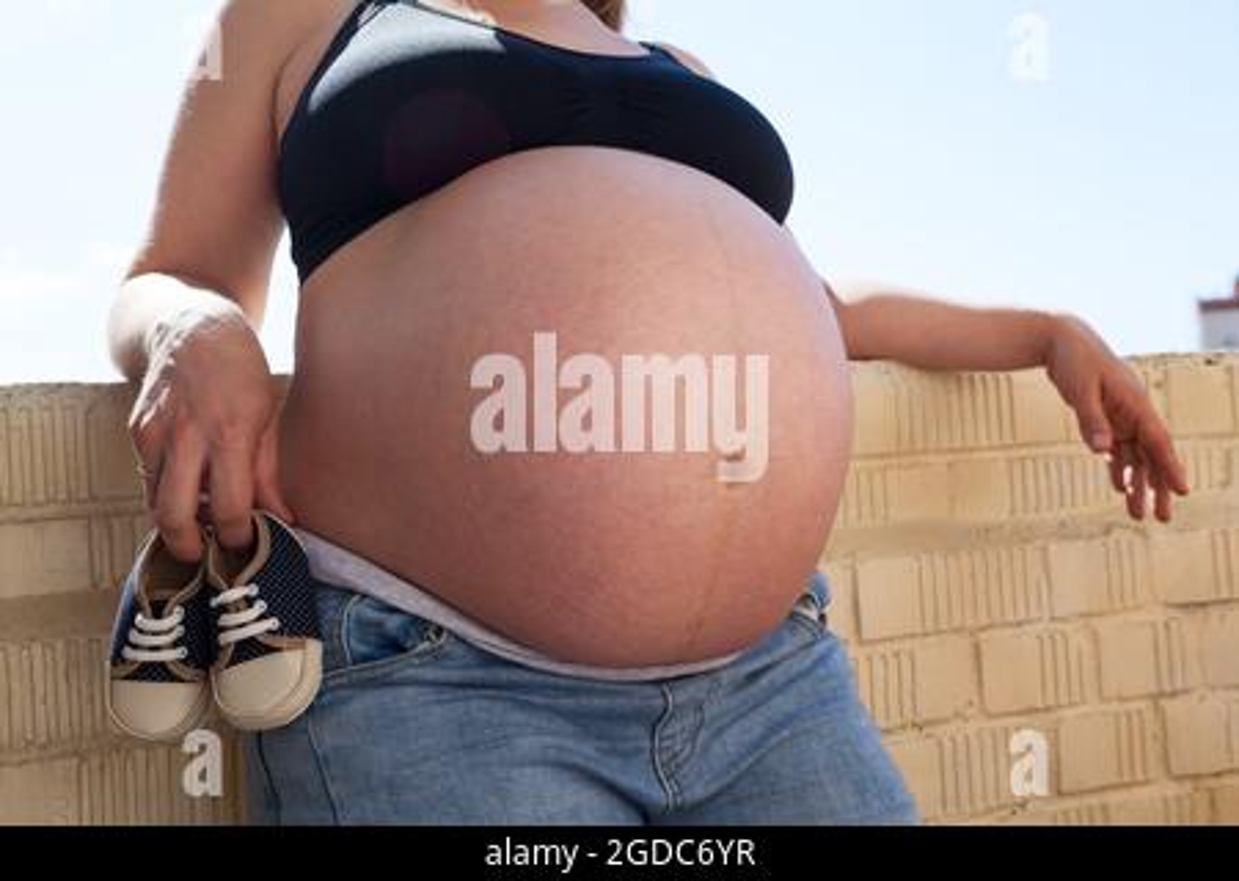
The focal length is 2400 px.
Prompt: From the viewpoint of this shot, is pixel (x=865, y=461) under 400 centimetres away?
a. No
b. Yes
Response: b

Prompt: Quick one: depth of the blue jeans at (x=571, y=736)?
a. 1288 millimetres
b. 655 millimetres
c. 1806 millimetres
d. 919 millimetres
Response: a

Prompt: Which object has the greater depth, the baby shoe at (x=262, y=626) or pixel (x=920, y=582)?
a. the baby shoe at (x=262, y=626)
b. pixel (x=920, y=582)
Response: b

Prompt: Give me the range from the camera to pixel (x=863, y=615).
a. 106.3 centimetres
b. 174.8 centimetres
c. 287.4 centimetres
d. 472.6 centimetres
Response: b

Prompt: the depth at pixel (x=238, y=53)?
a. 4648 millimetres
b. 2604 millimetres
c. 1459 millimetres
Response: c

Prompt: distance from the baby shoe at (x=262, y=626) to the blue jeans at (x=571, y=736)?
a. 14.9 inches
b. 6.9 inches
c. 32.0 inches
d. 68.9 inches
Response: b

